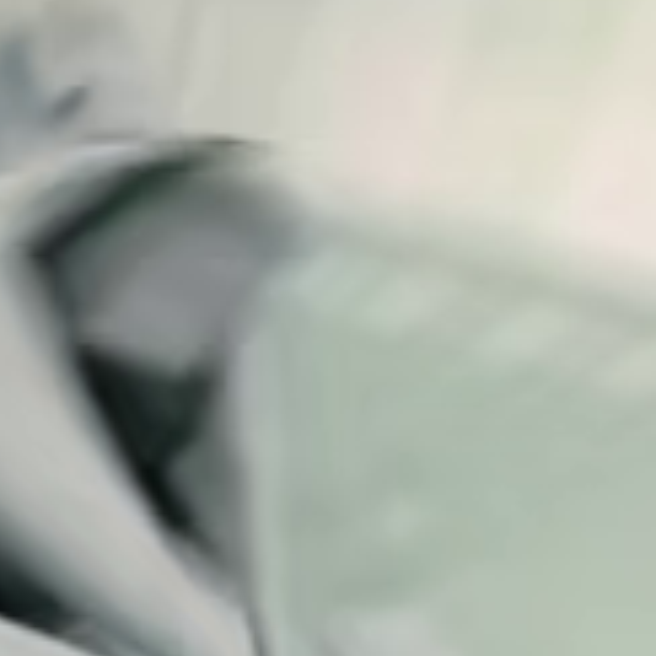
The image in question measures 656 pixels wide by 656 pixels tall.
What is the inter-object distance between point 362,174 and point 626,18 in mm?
79

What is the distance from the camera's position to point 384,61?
35.2 cm

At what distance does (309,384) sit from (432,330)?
39mm

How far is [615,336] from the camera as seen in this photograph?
360 mm

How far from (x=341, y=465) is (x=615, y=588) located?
0.290ft

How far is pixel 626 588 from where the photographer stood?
0.363 meters

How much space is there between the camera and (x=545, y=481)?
36.3 centimetres

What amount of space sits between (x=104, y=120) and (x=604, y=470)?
0.176 m

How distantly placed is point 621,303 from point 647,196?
30 millimetres

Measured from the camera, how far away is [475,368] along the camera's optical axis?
1.192 feet

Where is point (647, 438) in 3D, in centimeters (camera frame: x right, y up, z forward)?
(9.2, -3.2, 36.2)

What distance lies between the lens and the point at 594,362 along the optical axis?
0.361 metres

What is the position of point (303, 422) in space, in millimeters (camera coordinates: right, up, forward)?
(-7, -28, 366)

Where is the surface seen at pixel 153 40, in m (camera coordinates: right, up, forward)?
(-0.050, 0.081, 0.361)

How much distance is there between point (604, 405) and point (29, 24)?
7.85 inches

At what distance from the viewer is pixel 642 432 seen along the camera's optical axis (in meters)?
0.361

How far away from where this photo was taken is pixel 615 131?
0.351 metres

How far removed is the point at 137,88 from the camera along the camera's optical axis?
363mm
